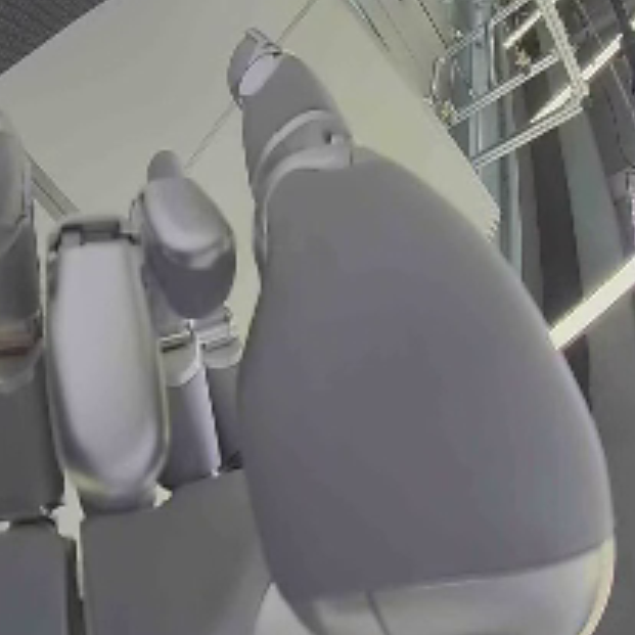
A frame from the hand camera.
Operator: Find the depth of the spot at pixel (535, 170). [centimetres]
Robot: 273.2
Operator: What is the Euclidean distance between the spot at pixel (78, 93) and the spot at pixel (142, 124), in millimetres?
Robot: 155
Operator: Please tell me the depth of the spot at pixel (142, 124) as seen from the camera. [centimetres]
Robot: 81.0
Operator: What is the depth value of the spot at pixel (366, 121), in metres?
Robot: 1.097
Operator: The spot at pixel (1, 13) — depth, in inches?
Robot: 7.9
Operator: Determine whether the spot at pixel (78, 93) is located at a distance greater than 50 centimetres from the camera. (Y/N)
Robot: Y
